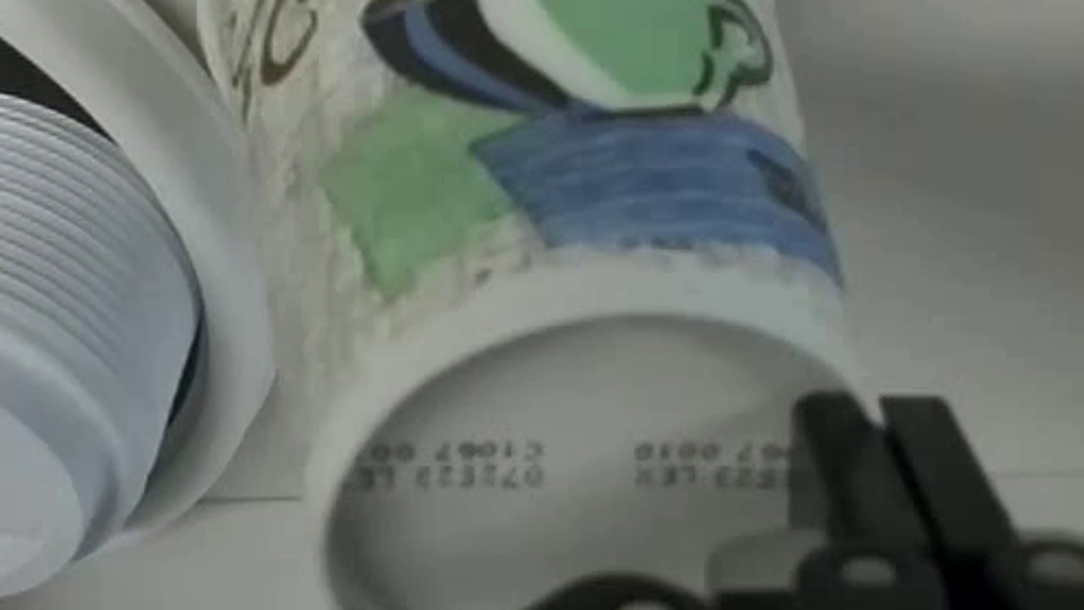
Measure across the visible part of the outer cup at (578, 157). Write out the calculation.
Physical size ≈ 6.1 cm
Edges: (268, 229), (796, 107)
Apparent size = sqrt((796 - 268)^2 + (229 - 107)^2) = 542 px
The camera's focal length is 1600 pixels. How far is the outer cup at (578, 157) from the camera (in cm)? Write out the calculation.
Depth = focal length * physical size / apparent size = 1600 * 6.1 / 542 = 18.0 cm
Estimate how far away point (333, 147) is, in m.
0.174
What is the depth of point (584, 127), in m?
0.163
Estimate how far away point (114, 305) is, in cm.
33.3
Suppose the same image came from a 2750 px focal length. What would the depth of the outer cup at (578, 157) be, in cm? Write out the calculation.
Depth = focal length * physical size / apparent size = 2750 * 6.1 / 542 = 31.0 cm
